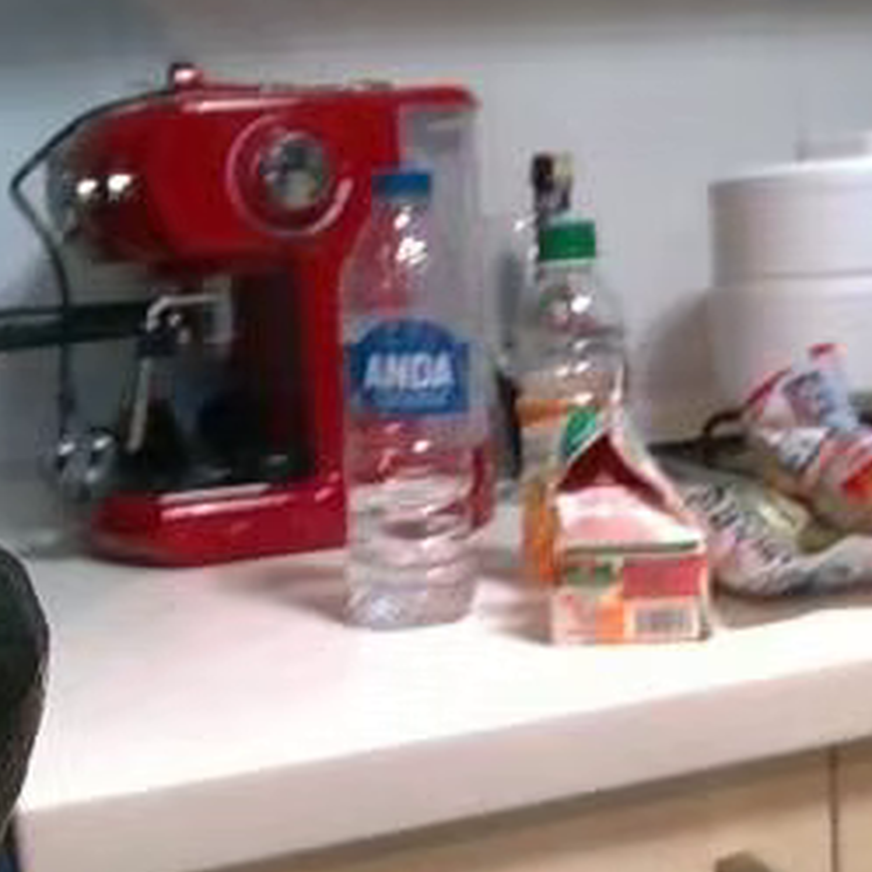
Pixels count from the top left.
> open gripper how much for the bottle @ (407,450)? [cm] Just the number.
5.6
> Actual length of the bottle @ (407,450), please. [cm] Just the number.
20.9
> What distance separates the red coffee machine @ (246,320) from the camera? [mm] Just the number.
914
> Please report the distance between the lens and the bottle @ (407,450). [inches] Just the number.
25.7
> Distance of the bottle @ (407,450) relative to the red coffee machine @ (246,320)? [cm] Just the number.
29.2
